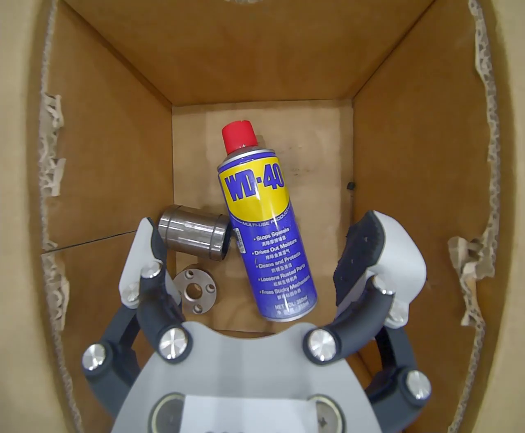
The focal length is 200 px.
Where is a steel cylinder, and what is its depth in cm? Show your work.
Pixel: (193, 238)
Edges: (189, 254), (199, 210)
Apparent span = sqrt((199 - 189)^2 + (254 - 210)^2) = 45 px
Actual span: about 4.9 cm
Distance = focal length * actual span / apparent span = 200 * 4.9 / 45 = 21.8 cm
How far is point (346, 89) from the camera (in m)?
0.20
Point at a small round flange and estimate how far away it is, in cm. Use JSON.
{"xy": [196, 288], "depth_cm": 24.0}
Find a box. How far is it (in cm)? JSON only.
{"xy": [263, 50], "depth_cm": 14.8}
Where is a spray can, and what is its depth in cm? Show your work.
Pixel: (265, 230)
Edges: (233, 229), (294, 213)
Apparent span = sqrt((294 - 233)^2 + (229 - 213)^2) = 63 px
Actual span: about 6.0 cm
Distance = focal length * actual span / apparent span = 200 * 6.0 / 63 = 19.0 cm
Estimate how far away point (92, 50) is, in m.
0.12
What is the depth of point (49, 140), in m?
0.10
